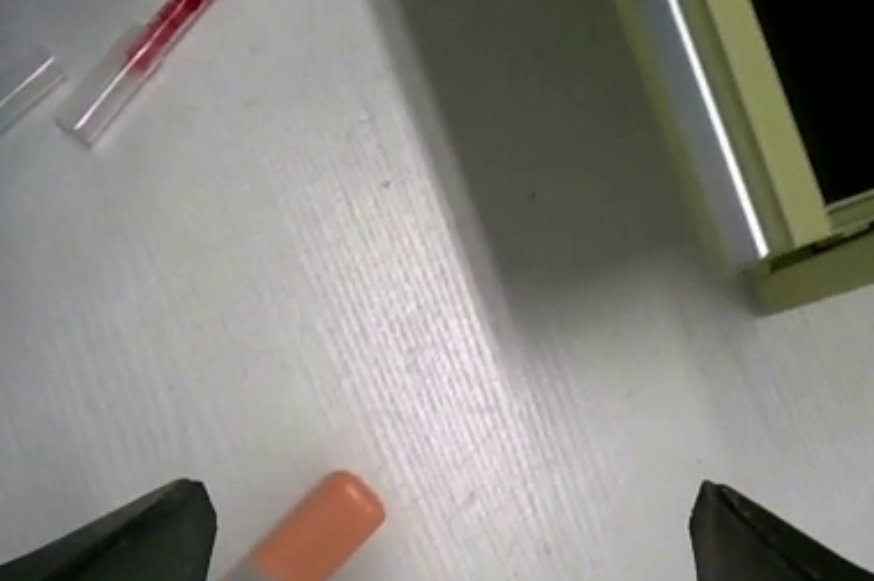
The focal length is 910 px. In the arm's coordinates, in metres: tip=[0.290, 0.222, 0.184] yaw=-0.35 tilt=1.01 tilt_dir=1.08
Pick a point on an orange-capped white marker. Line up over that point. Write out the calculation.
Orange-capped white marker: pixel (342, 512)
Spot straight below the gripper: (362, 504)
Gap right in the image ≈ -0.006 m
Gap up in the image ≈ -0.003 m
Image right, in the arm's axes = (cos(yaw), sin(yaw)) = (cos(-0.35), sin(-0.35)) = (0.939, -0.343)
Image up, in the arm's axes = (-sin(yaw), cos(yaw)) = (0.343, 0.939)
Move = gap right · image right + gap up · image up = -0.006 · (0.939, -0.343) + (-0.003) · (0.343, 0.939) = (-0.007, -0.001) m
New position = tip + move = (0.290, 0.222) + (-0.007, -0.001) = (0.283, 0.221) m
Length of the move = √((-0.007)² + (-0.001)²) = 0.007 m
Lined up before the move (within 0.02 m)? 0.007 < 0.02, so yes
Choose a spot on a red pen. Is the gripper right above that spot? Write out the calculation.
Red pen: pixel (127, 68)
Spot straight below the gripper: (362, 504)
Gap right in the image ≈ -0.083 m
Gap up in the image ≈ 0.145 m
Image right, in the arm's axes = (cos(yaw), sin(yaw)) = (cos(-0.35), sin(-0.35)) = (0.939, -0.343)
Image up, in the arm's axes = (-sin(yaw), cos(yaw)) = (0.343, 0.939)
Move = gap right · image right + gap up · image up = -0.083 · (0.939, -0.343) + 0.145 · (0.343, 0.939) = (-0.028, 0.165) m
New position = tip + move = (0.290, 0.222) + (-0.028, 0.165) = (0.262, 0.387) m
Length of the move = √((-0.028)² + 0.165²) = 0.167 m
Lined up (within 0.02 m)? 0.167 ≥ 0.02, so no
